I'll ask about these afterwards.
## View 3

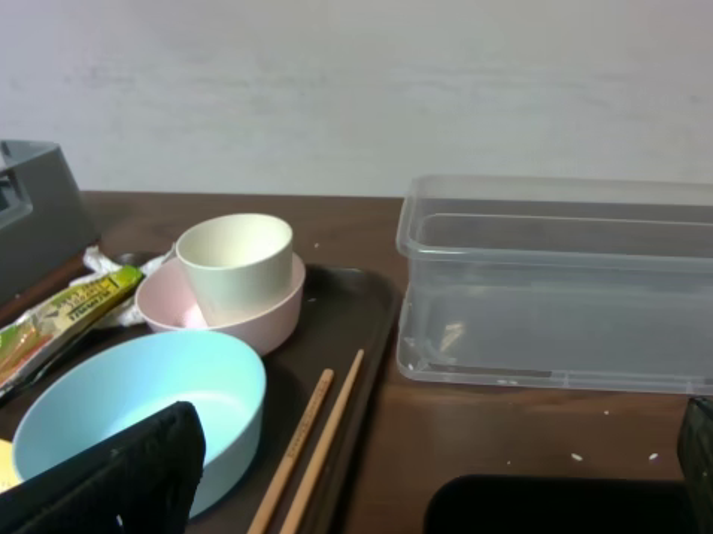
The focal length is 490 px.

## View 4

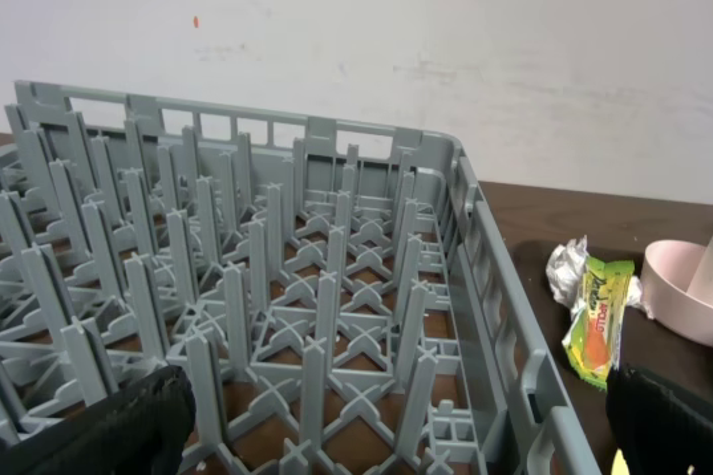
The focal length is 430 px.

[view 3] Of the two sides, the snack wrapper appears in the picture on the left.
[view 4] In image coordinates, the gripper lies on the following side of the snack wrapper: left.
